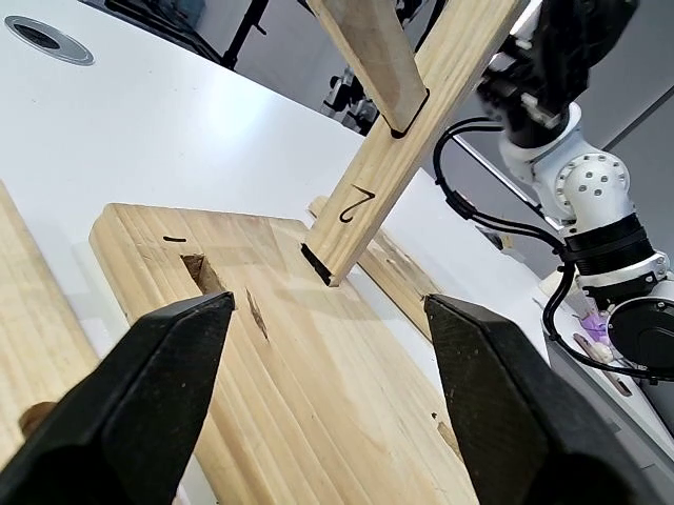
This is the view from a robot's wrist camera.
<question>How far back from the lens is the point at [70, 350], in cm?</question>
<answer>approximately 10.4 centimetres</answer>
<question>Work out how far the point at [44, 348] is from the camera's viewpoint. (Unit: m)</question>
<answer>approximately 0.099 metres</answer>
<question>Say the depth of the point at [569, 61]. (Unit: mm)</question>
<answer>approximately 221 millimetres</answer>
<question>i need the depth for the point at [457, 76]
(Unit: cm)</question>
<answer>approximately 19.2 centimetres</answer>
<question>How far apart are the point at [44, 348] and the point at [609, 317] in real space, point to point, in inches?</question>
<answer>approximately 15.5 inches</answer>
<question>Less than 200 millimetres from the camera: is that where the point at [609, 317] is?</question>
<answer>no</answer>
